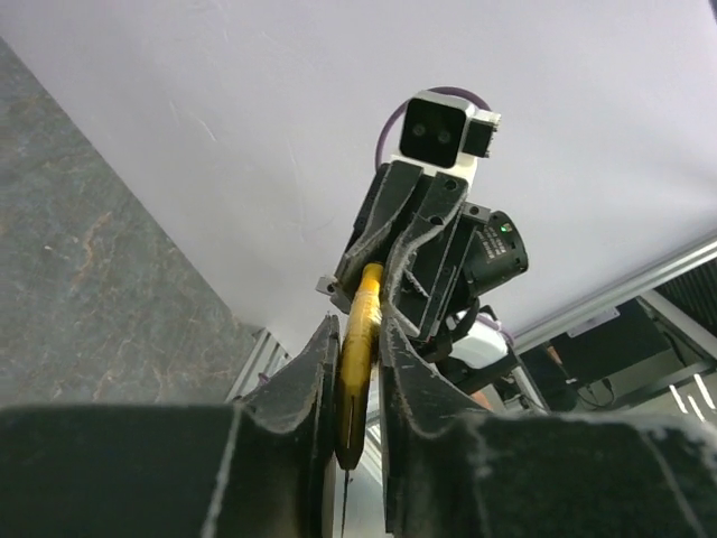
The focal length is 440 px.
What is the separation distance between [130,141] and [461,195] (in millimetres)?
715

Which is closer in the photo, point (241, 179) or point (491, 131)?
point (491, 131)

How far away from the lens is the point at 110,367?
1.790ft

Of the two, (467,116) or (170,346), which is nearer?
(467,116)

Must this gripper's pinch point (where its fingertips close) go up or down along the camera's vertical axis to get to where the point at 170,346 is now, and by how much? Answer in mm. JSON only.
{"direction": "down", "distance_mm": 96}

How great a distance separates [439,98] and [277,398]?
257mm

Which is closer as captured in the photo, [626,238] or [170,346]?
[170,346]

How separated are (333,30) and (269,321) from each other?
54.8 centimetres

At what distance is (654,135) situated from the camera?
2.402ft

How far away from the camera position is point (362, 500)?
2.913 ft

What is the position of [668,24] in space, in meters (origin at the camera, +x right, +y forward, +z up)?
(0.462, 0.665, 0.376)

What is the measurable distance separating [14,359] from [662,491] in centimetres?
57.7

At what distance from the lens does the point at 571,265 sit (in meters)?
0.843

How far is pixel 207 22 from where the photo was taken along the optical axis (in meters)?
0.697

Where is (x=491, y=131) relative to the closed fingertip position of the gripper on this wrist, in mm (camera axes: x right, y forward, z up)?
(84, 135, 109)

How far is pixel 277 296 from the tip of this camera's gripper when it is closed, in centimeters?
75.2

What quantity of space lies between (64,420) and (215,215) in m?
0.829

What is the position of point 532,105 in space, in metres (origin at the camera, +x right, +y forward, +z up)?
(0.276, 0.720, 0.271)

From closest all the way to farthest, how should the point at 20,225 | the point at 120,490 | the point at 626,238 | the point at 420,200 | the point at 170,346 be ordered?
1. the point at 120,490
2. the point at 420,200
3. the point at 20,225
4. the point at 170,346
5. the point at 626,238

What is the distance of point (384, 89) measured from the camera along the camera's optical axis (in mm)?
722

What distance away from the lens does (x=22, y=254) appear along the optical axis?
522 mm

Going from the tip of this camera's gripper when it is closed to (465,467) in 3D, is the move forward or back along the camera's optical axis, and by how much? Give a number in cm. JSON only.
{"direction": "back", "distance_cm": 10.8}

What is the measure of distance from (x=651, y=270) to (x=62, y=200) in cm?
100.2

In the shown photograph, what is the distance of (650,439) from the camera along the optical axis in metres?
0.032

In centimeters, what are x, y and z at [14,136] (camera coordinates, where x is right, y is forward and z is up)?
(-48.7, 60.3, 18.5)

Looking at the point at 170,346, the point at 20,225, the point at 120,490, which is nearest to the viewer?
the point at 120,490

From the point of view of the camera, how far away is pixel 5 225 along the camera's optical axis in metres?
0.521
